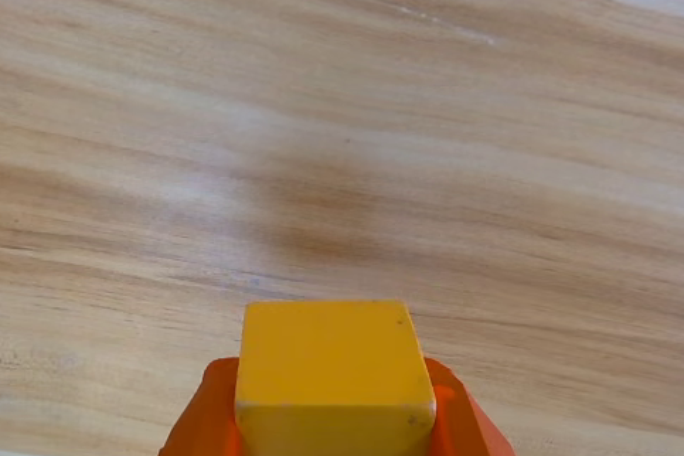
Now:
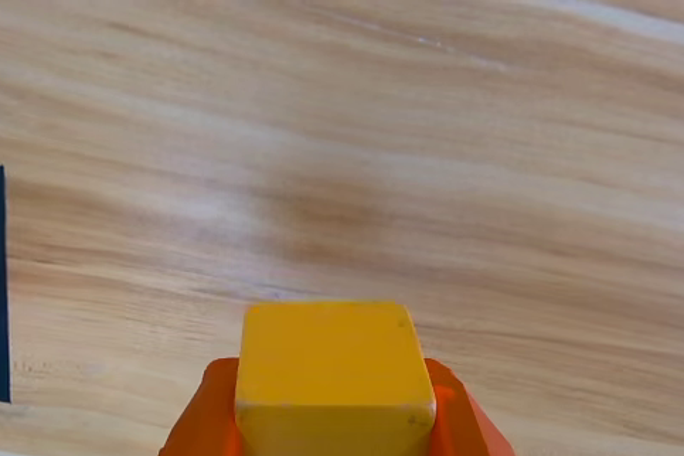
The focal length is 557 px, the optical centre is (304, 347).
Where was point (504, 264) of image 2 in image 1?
[493, 248]
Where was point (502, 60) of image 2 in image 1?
[490, 32]
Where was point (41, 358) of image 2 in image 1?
[11, 349]
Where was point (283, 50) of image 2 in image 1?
[260, 20]
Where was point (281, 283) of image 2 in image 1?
[260, 269]
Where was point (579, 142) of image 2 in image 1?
[571, 119]
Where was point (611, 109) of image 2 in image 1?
[603, 85]
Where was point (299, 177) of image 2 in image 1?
[278, 157]
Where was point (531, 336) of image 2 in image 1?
[521, 323]
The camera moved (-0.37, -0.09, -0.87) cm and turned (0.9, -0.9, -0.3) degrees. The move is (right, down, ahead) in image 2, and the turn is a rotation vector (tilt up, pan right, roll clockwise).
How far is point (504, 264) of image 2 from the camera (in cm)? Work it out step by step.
Same point in image 1: (493, 248)
Lens distortion: small
Corrected for the turn = (493, 248) rotated by (-0.9, 0.9, 0.3) degrees = (503, 258)
Shift in y = 258 - 264 = -6 px, too small to triangulate
Estimated depth ~ 21.6 cm
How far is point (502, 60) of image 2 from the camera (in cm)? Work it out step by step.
Same point in image 1: (490, 32)
Lens distortion: small
Corrected for the turn = (490, 32) rotated by (-0.9, 0.9, 0.3) degrees = (500, 43)
Shift in y = 43 - 60 = -17 px
Pixels from centre = 43 - 347 = -304 px
Depth = (focal length * move down - pixels from centre * move ahead) / shift = (557 * (-0.09) - (-304) * (-0.87)) / (-17) = (-50.13 - 264.48) / (-17) = -314.61 / (-17) = 18.5 cm
